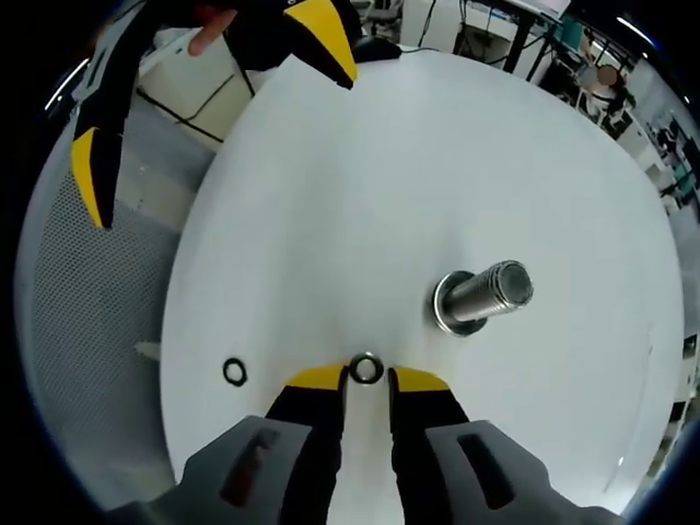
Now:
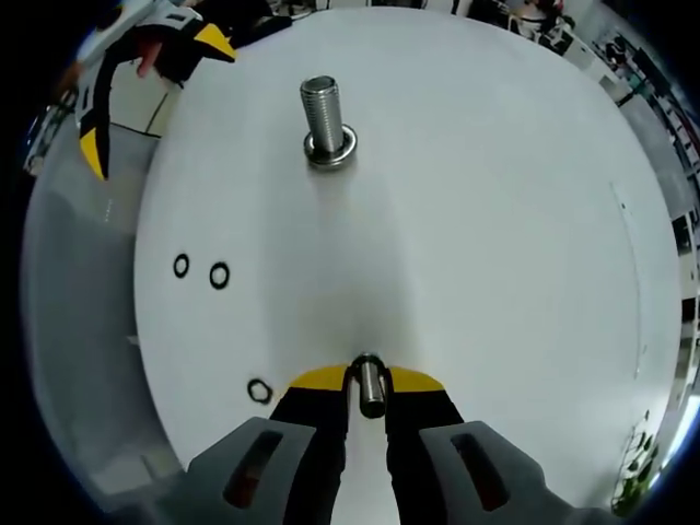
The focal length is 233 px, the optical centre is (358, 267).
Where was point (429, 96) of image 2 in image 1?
[546, 233]
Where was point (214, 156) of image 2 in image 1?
[291, 234]
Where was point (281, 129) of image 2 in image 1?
[390, 234]
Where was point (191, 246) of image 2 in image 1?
[247, 354]
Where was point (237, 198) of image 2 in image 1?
[320, 322]
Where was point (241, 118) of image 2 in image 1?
[334, 185]
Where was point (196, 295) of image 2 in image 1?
[247, 411]
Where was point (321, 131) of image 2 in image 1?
[467, 311]
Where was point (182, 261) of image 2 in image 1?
[230, 365]
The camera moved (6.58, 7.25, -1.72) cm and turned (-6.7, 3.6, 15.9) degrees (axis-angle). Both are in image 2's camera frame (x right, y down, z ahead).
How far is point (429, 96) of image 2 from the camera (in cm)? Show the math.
Same point in image 1: (546, 233)
Lens distortion: too large to triangulate
Depth ≈ 16.5 cm
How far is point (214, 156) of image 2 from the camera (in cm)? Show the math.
Same point in image 1: (291, 234)
Lens distortion: too large to triangulate
Depth ≈ 15.7 cm
